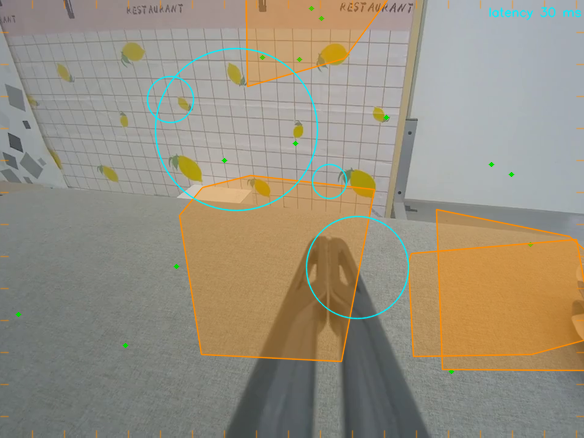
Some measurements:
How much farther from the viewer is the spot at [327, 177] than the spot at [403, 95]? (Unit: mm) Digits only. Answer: 173
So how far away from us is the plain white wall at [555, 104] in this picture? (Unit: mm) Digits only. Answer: 803
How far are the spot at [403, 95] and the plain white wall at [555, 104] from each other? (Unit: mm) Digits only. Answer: 479
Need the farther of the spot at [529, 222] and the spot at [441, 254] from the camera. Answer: spot at [529, 222]
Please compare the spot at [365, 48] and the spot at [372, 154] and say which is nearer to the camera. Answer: spot at [365, 48]
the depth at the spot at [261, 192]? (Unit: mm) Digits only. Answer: 1032
